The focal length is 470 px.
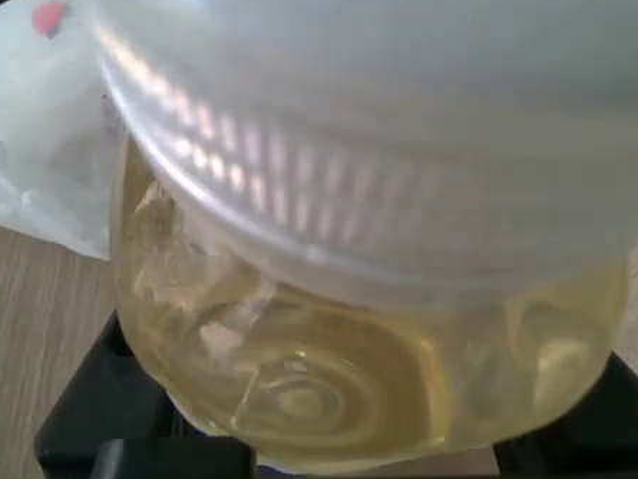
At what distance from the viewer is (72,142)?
0.30 metres

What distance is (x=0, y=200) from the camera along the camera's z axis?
0.28 metres

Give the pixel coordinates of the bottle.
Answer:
(383,316)

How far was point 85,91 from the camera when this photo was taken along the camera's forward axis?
12.50 inches

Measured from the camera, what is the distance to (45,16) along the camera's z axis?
0.971ft

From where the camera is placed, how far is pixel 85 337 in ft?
0.90

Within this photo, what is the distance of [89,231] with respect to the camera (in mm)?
271

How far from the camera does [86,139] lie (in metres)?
0.31

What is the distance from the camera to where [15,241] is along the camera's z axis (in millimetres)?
301
